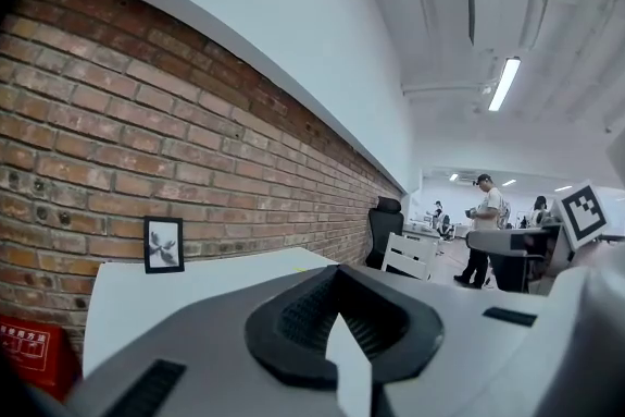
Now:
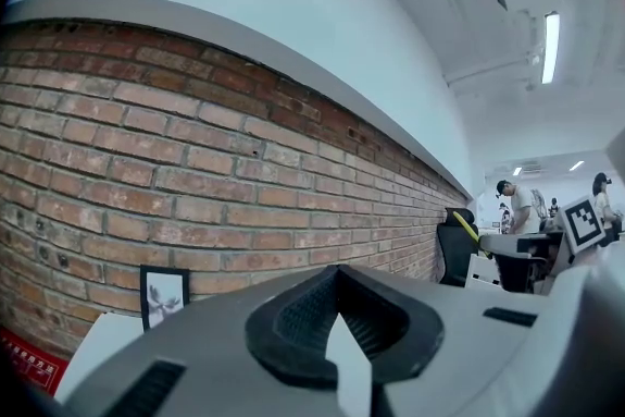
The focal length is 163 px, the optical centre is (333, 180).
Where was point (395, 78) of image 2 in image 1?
[351, 89]
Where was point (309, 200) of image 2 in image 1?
[270, 175]
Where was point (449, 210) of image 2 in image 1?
[381, 199]
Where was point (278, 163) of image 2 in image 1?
[252, 145]
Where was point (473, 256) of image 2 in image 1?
[391, 234]
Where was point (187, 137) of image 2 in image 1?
[189, 118]
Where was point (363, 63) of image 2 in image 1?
[328, 77]
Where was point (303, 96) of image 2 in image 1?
[276, 94]
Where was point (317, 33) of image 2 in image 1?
[298, 50]
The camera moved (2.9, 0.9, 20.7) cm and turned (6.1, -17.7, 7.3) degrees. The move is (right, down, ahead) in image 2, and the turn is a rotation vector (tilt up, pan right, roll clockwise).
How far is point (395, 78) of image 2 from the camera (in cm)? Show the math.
Match in image 1: (351, 89)
Lens distortion: too large to triangulate
Estimated depth ~ 67.0 cm
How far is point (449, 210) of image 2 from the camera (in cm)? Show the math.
Match in image 1: (381, 199)
Lens distortion: too large to triangulate
Estimated depth ~ 128.3 cm
